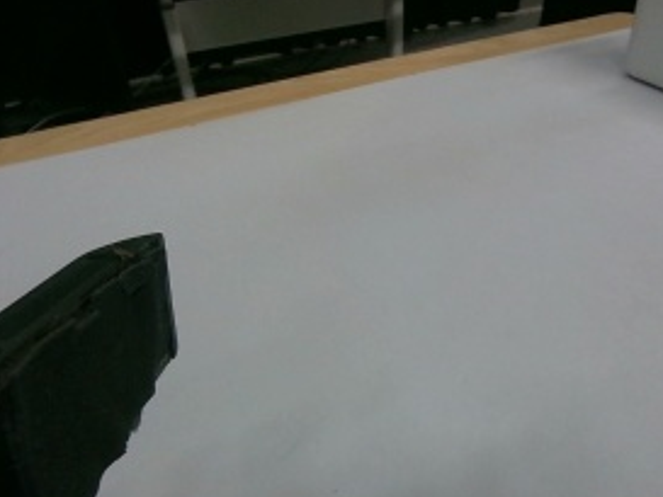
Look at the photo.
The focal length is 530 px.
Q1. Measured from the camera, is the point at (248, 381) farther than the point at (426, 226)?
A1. no

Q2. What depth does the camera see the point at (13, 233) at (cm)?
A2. about 31.7 cm

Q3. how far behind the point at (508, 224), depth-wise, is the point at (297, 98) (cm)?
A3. about 19.6 cm

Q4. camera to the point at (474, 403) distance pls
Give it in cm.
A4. about 20.8 cm

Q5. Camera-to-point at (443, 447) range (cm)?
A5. about 19.5 cm

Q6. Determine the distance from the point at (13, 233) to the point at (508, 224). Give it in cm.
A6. about 28.2 cm

